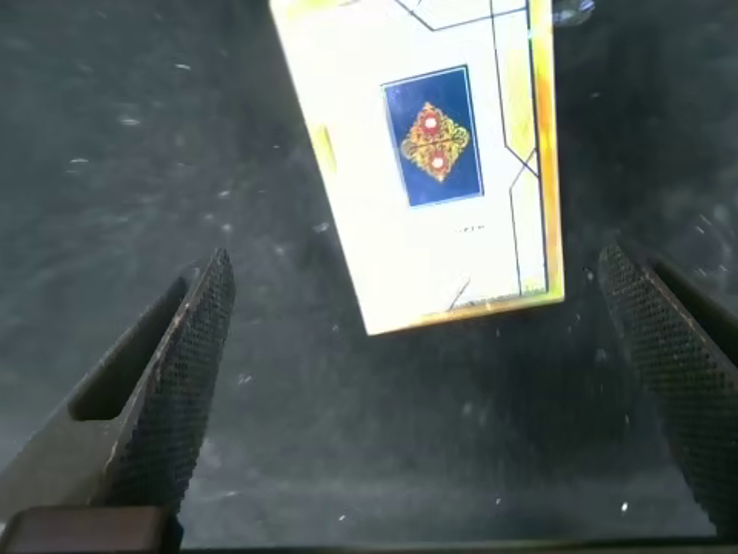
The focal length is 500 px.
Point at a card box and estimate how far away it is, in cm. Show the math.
Position in the image: (425, 154)
Endpoints: (321, 167), (556, 157)
Size in the image = sqrt((556 - 321)**2 + (167 - 157)**2) = 235 px
Physical size ~ 6.1 cm
Depth = focal length * physical size / size in the image = 500 * 6.1 / 235 = 13.0 cm
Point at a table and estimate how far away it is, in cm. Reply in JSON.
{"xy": [48, 154], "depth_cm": 14.5}
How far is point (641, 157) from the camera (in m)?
0.144
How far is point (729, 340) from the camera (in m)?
0.085
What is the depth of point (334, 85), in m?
0.119
